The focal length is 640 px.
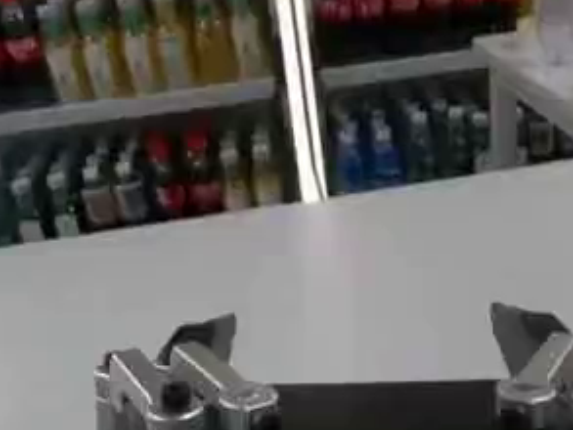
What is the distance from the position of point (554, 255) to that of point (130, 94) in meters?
1.008

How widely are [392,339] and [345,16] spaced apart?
3.173ft

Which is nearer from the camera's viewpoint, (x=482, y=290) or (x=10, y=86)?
(x=482, y=290)

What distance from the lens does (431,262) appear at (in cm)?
49.4

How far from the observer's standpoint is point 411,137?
1.353 metres

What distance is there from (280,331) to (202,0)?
95.6 centimetres

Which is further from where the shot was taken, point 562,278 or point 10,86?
point 10,86

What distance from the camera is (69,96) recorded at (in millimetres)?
1297

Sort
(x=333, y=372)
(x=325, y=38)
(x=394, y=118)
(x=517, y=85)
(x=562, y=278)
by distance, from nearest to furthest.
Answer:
(x=333, y=372), (x=562, y=278), (x=517, y=85), (x=325, y=38), (x=394, y=118)

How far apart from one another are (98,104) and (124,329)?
90.7 cm

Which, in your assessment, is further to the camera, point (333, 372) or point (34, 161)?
point (34, 161)

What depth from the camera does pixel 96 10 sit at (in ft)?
4.108

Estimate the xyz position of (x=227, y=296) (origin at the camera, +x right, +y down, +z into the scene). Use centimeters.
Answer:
(-4.2, 6.0, 48.4)

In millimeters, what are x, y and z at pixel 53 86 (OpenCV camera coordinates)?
(-460, -256, 1309)

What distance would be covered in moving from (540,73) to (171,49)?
71.1cm

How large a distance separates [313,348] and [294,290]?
70mm

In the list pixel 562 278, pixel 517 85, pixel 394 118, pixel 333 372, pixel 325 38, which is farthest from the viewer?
pixel 394 118

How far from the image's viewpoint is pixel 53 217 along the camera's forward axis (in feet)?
4.637

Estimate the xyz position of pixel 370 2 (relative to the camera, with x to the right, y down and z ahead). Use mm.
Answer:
(170, -425, 1257)

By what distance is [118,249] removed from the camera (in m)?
0.575

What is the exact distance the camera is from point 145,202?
1.393 metres

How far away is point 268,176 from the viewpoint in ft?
4.527

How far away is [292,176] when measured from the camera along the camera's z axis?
4.567ft
